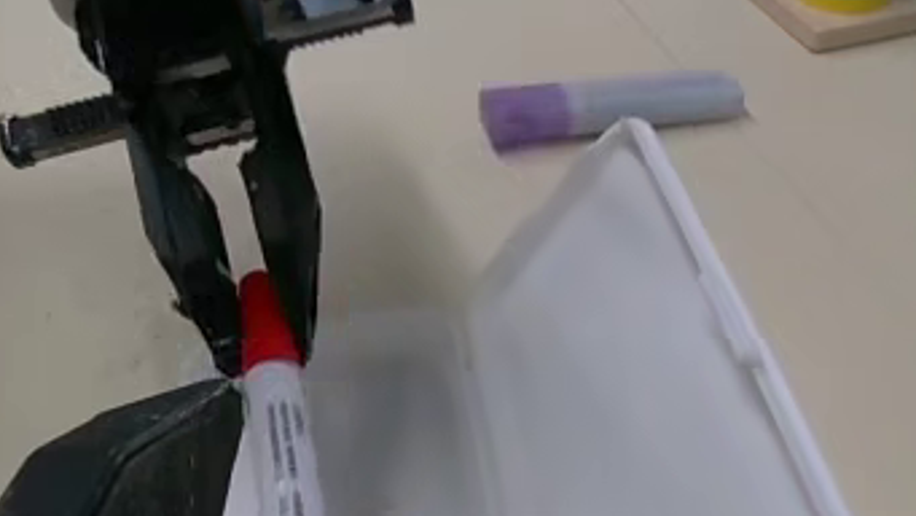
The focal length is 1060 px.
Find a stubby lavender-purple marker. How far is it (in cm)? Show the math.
Position in the image: (570, 108)
Endpoints: (482, 122), (737, 85)
Span in pixels = sqrt((737 - 482)^2 + (122 - 85)^2) = 258 px
True span: about 11.7 cm
Distance from the camera = focal length * true span / span in pixels = 1060 * 11.7 / 258 = 48.1 cm
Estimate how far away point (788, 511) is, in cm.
20.5
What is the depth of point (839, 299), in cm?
38.4
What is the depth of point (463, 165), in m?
0.442
